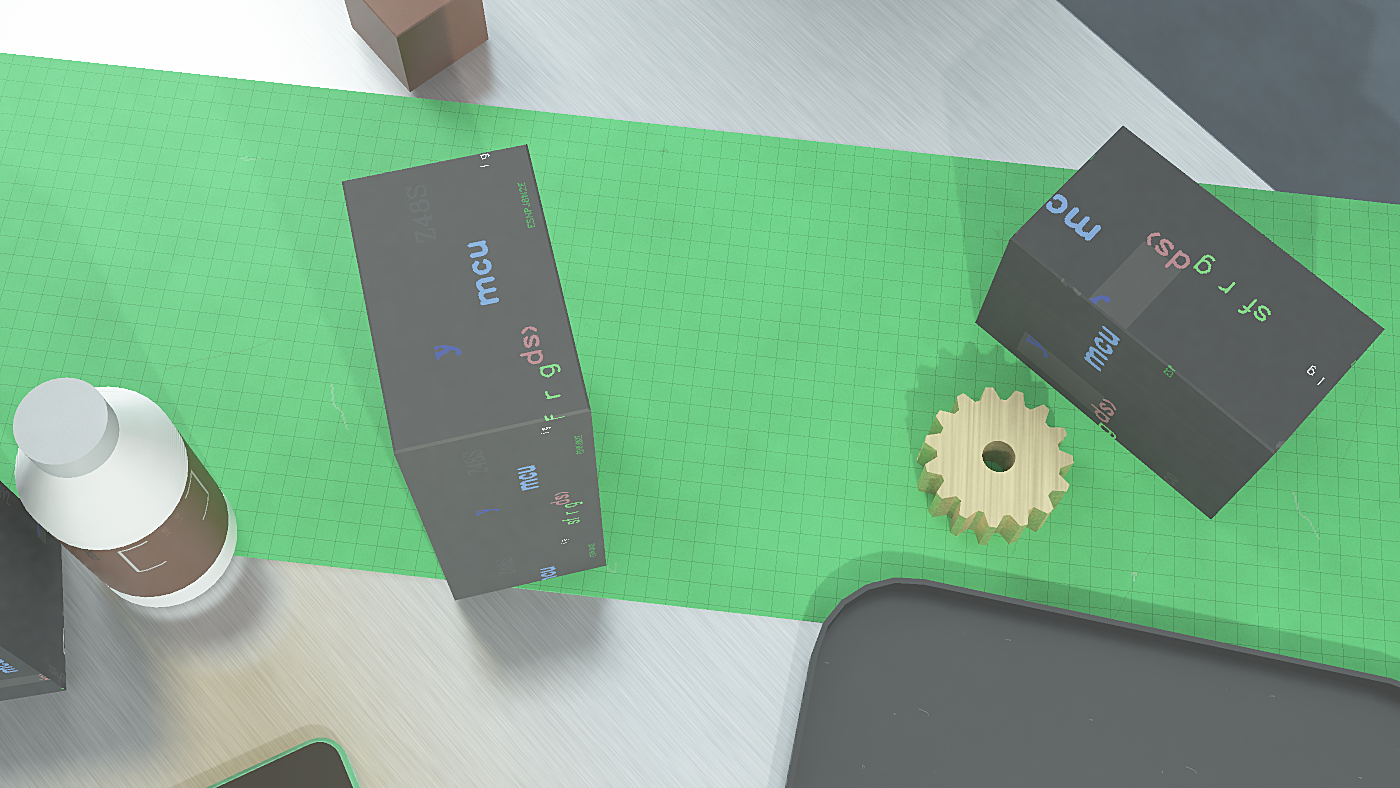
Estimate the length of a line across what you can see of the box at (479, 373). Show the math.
Actual span ≈ 6.0 cm
Endpoints: (382, 393), (577, 354)
Span in the image = √((577 − 382)² + (393 − 354)²) = 199 px
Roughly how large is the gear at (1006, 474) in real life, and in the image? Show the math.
Actual span ≈ 5.7 cm
Endpoints: (930, 431), (1057, 503)
Span in the image = √((1057 − 930)² + (503 − 431)²) = 146 px
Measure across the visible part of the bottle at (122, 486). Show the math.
Actual span ≈ 5.4 cm
Endpoints: (64, 545), (178, 431)
Span in the image = √((178 − 64)² + (545 − 431)²) = 161 px
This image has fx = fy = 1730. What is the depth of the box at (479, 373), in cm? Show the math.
Depth = focal length × actual span ÷ span in the image = 1730 × 6.0 ÷ 199 = 52.2 cm
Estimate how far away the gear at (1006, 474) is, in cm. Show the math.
Depth = focal length × actual span ÷ span in the image = 1730 × 5.7 ÷ 146 = 67.5 cm
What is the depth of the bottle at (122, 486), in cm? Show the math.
Depth = focal length × actual span ÷ span in the image = 1730 × 5.4 ÷ 161 = 58.0 cm
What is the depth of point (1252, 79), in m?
1.067
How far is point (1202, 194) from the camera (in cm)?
65.3
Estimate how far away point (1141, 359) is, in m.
0.637
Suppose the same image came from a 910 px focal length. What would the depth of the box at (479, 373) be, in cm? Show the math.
Depth = focal length × actual span ÷ span in the image = 910 × 6.0 ÷ 199 = 27.4 cm
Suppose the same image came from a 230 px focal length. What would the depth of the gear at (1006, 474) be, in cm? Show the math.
Depth = focal length × actual span ÷ span in the image = 230 × 5.7 ÷ 146 = 9.0 cm
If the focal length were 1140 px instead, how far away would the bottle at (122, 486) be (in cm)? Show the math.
Depth = focal length × actual span ÷ span in the image = 1140 × 5.4 ÷ 161 = 38.2 cm
